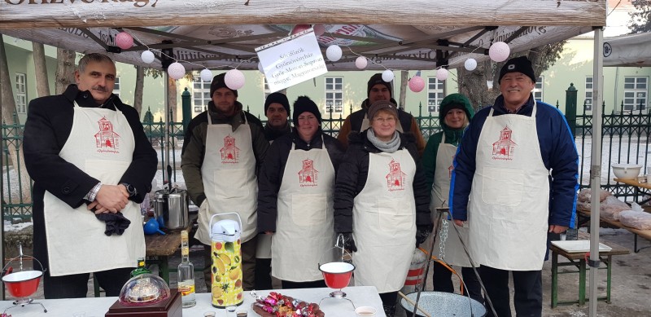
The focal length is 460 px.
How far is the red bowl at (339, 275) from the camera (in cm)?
197.8
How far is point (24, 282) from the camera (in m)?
1.94
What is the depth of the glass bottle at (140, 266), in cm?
202.6
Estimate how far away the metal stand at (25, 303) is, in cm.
206.6
